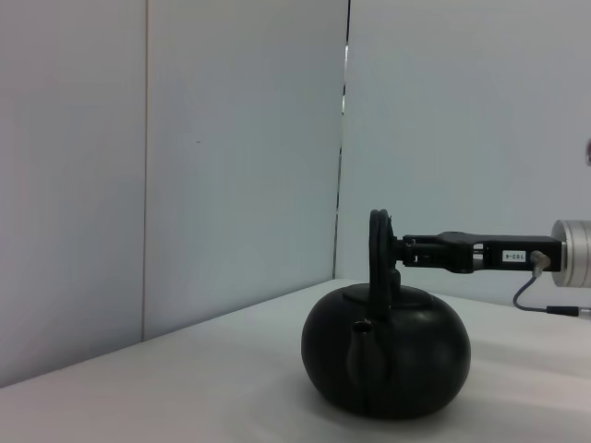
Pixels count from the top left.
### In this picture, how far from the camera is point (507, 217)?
31.2 inches.

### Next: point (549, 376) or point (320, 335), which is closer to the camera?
Point (320, 335).

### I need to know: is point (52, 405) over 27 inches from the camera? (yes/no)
No.

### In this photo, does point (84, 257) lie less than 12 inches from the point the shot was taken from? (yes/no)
No.

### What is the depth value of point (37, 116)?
18.6 inches.

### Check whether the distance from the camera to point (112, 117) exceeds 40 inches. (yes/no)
No.

